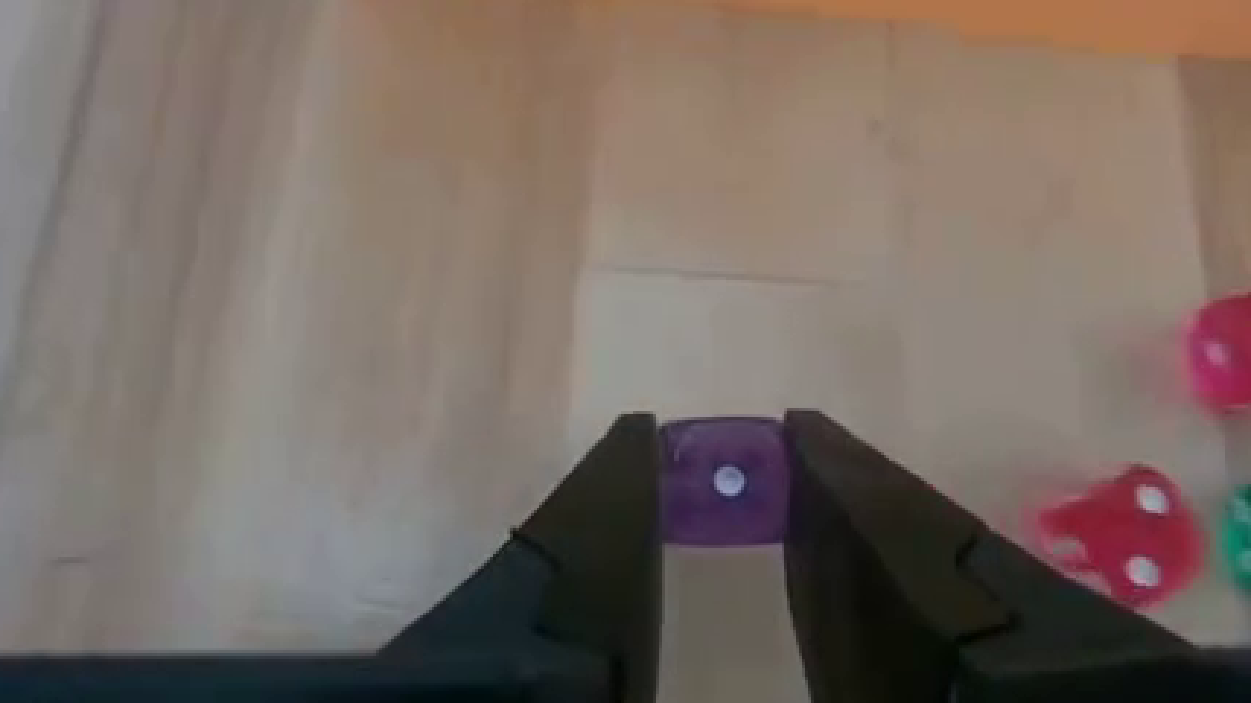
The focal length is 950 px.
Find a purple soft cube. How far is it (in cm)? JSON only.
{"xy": [727, 456], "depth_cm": 10.2}
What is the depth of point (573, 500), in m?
0.080
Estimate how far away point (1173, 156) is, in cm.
13.7
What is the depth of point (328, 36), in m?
0.143
